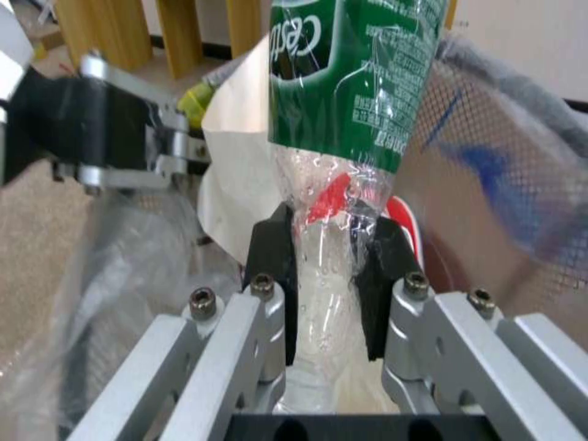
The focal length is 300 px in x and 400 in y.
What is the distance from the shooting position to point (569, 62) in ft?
2.980

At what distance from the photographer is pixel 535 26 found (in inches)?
35.63

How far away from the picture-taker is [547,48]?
3.006 feet

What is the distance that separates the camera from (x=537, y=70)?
3.116ft
